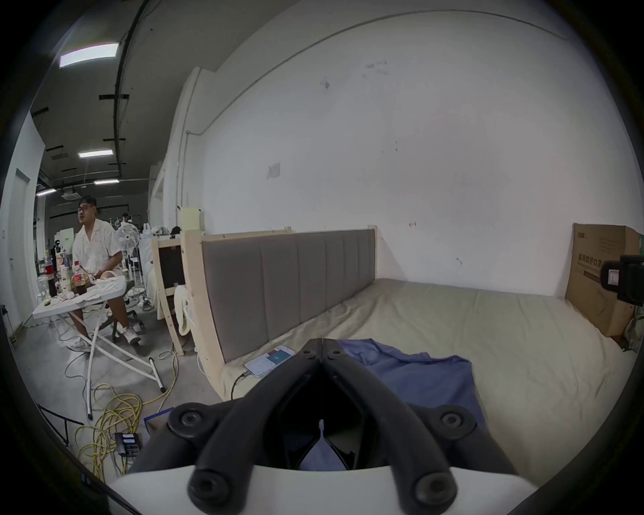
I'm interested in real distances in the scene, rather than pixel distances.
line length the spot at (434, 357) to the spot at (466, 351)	11.8 cm
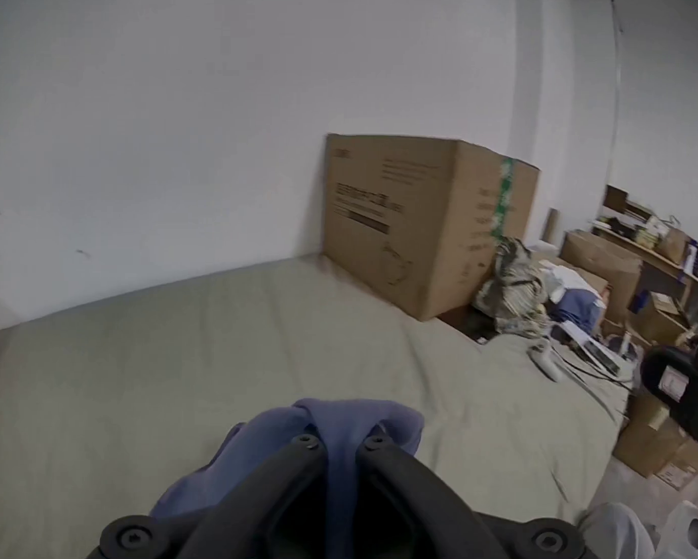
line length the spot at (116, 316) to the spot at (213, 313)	32.4 cm
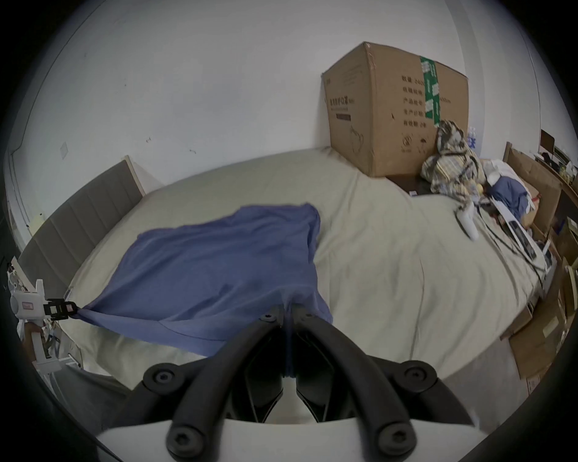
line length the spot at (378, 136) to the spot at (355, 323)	56.2 cm
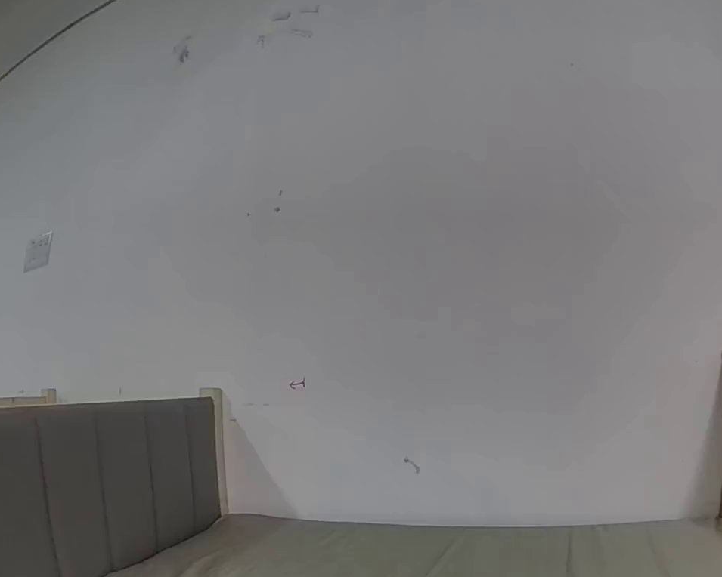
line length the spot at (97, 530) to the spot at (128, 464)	16.9 cm
